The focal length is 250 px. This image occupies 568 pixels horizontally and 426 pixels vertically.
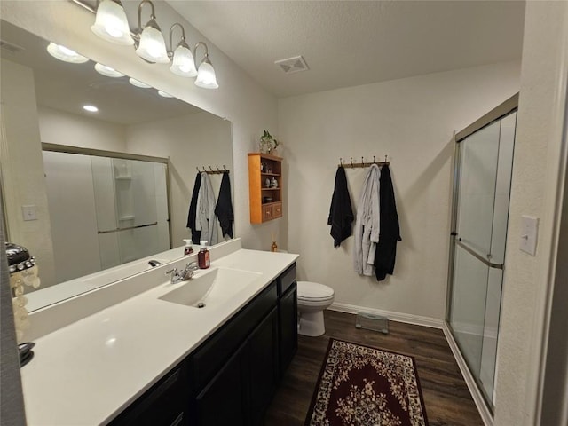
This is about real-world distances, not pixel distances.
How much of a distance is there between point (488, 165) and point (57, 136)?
265cm

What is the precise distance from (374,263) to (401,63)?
188cm

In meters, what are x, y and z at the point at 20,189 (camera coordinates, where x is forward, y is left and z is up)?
(0.93, 1.00, 0.09)

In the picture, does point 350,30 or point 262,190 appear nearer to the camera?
point 350,30

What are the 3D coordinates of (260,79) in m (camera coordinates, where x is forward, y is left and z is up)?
(2.46, 0.23, 1.33)

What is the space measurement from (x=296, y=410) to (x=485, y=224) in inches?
74.0

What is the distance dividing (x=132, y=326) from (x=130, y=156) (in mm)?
883

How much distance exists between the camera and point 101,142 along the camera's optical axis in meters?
1.22

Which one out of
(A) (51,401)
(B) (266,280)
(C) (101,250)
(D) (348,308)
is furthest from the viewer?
(D) (348,308)

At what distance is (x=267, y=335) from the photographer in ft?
4.89

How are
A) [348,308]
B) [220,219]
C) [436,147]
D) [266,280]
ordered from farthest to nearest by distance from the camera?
1. [348,308]
2. [436,147]
3. [220,219]
4. [266,280]

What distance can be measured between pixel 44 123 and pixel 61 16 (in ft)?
1.50

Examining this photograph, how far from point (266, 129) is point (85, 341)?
92.1 inches

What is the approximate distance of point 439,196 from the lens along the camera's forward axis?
2412 mm

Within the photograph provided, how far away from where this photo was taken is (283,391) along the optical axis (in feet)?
5.71

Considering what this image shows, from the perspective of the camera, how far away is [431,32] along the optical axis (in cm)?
175

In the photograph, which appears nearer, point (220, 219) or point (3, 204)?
point (3, 204)

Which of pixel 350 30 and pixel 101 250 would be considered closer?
pixel 101 250

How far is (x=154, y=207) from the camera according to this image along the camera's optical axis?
4.99 ft

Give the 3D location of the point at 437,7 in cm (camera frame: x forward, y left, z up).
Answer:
(151, -94, 126)

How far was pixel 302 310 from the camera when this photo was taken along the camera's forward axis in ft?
7.63

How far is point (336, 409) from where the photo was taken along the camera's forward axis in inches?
62.4

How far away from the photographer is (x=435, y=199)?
95.7 inches
